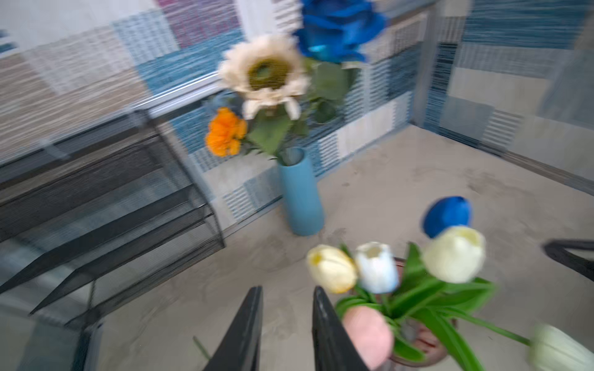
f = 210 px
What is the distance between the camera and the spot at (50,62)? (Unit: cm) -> Close to 32.1 cm.
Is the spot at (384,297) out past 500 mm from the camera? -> Nope.
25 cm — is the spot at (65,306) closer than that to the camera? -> Nope.
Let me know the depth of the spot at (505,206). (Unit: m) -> Looks like 0.485 m.
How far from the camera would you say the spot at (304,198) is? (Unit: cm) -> Somewhere near 47.1 cm.
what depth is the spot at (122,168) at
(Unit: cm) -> Looks like 44.0 cm.
